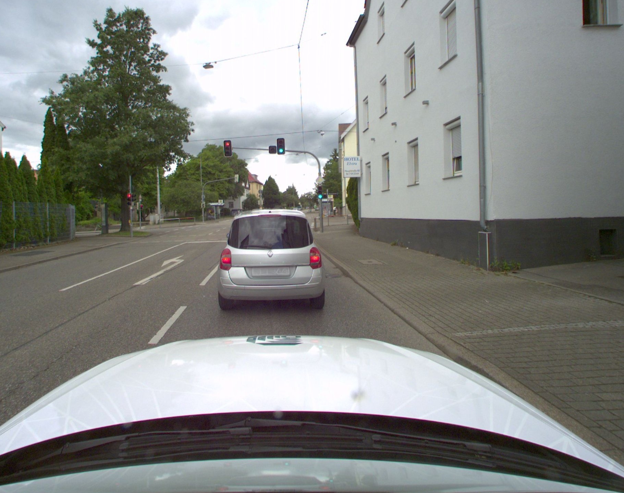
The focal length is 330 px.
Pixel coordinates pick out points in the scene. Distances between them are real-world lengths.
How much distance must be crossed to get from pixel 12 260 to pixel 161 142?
15373mm

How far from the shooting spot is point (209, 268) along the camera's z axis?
28.6ft

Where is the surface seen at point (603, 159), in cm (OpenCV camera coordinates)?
(605, -185, 772)

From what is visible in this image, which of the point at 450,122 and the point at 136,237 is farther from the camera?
the point at 136,237

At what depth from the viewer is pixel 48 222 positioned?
1549 centimetres

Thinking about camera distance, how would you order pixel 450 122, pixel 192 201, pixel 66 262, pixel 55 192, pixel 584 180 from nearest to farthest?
pixel 584 180
pixel 450 122
pixel 66 262
pixel 55 192
pixel 192 201

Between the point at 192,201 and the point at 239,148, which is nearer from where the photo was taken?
the point at 239,148

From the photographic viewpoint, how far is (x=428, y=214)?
33.4 ft

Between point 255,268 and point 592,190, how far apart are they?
7.45 metres

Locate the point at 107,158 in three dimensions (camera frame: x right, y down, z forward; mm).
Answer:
(-14033, -5902, 20599)

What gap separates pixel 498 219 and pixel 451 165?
91.5 inches

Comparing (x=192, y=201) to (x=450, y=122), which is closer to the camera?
(x=450, y=122)

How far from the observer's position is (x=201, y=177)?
5825 cm

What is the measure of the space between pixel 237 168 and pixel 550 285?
6553 cm

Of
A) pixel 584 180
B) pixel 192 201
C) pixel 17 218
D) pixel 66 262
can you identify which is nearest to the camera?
pixel 584 180

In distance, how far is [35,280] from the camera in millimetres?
7741

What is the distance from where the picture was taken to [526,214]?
300 inches

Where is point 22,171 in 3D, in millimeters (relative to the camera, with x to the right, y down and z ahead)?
(-13766, -3426, 13851)

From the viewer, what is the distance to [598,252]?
7.84 m

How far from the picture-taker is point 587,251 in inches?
307

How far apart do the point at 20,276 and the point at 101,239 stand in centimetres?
1274

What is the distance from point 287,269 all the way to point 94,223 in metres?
43.5

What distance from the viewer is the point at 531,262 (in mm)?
7678
